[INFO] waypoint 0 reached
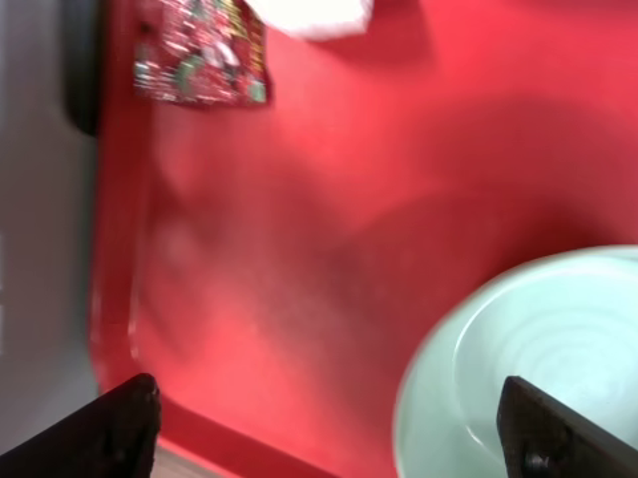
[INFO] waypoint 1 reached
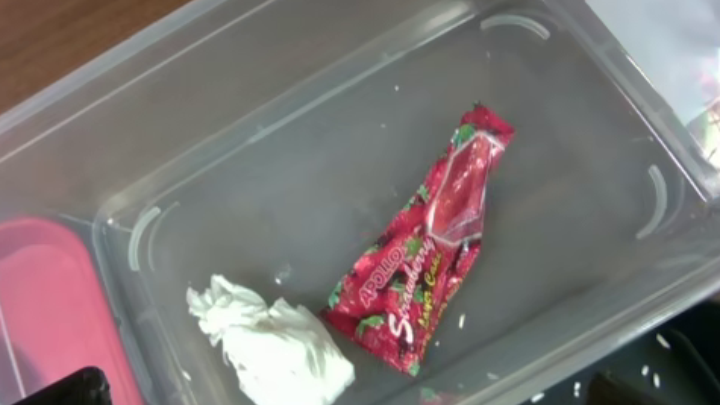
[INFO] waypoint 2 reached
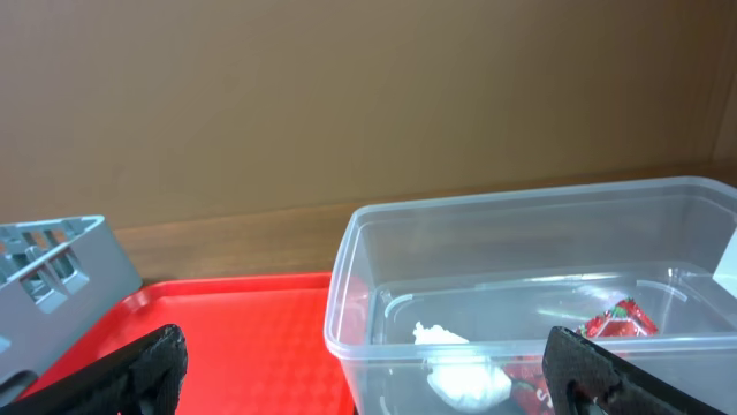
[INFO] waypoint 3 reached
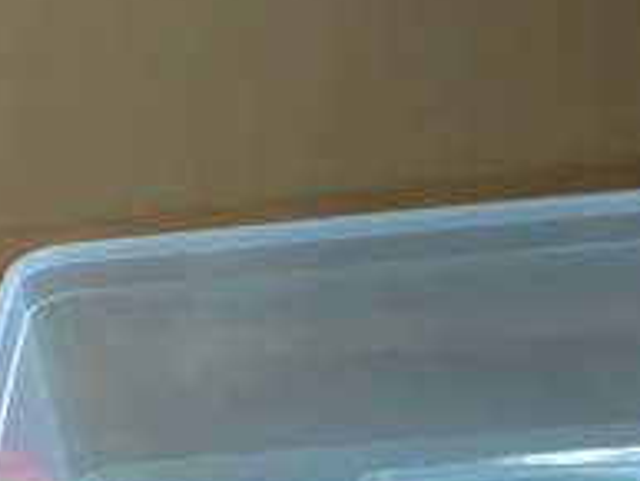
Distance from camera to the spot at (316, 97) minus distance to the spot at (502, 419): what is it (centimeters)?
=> 21.1 cm.
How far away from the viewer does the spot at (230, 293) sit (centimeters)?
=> 36.2 cm.
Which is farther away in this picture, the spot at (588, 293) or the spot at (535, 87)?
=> The spot at (535, 87).
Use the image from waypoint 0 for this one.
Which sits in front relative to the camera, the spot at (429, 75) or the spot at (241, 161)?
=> The spot at (429, 75).
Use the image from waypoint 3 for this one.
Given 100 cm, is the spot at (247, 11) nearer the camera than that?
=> Yes.
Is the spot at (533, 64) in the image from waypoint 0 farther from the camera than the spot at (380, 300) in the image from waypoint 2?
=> No.
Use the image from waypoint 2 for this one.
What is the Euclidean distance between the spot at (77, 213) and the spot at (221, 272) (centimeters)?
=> 39.4 cm.
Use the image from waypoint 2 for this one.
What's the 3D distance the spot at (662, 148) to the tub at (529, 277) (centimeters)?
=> 39.9 cm.
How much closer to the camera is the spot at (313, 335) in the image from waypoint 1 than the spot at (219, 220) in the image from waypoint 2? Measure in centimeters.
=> 42.0 cm.
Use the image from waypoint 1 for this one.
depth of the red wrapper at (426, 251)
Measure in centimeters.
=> 24.4 cm.
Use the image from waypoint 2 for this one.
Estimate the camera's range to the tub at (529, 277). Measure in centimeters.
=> 37.8 cm.
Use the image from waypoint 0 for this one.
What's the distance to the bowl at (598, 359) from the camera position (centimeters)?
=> 15.0 cm.
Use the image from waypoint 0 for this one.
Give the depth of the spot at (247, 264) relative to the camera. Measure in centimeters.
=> 18.7 cm.
